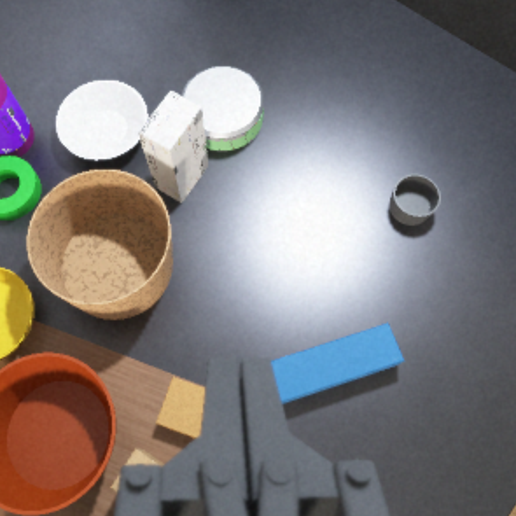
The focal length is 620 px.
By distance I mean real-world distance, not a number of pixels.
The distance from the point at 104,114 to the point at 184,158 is 14 centimetres.
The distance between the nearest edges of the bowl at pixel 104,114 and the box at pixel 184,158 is 3 centimetres.
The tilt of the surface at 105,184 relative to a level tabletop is 86°.
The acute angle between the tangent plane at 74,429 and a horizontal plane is 0°.
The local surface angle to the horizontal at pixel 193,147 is 90°.
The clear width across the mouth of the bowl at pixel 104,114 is 9 centimetres.
